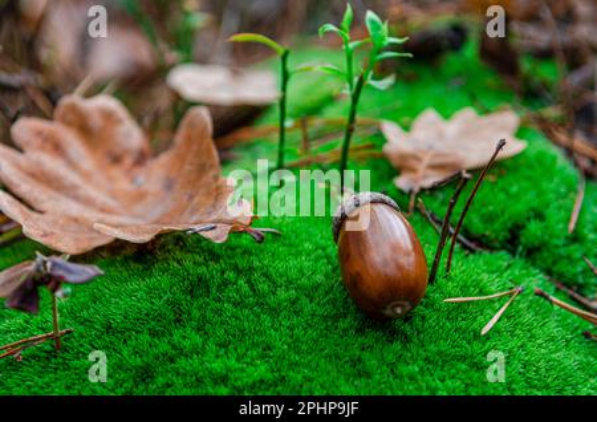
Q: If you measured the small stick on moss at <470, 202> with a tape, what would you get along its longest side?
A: 3cm
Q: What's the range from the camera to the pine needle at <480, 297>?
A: 20cm
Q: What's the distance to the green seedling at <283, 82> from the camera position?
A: 23cm
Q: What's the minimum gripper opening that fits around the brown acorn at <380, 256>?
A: 2cm
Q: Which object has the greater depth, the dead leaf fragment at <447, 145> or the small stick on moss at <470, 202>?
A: The dead leaf fragment
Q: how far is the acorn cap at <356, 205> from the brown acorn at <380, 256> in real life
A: 2cm
